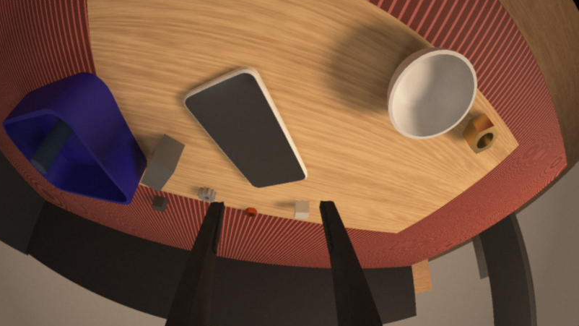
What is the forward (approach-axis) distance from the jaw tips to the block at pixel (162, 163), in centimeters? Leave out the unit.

6.2

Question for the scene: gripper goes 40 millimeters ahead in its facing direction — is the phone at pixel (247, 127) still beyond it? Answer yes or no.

yes

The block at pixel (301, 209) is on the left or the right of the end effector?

right

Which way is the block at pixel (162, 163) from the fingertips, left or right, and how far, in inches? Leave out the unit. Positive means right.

-4.2

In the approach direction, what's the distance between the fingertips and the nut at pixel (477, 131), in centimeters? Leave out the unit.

4.0

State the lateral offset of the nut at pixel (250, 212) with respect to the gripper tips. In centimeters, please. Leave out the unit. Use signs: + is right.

-3.2

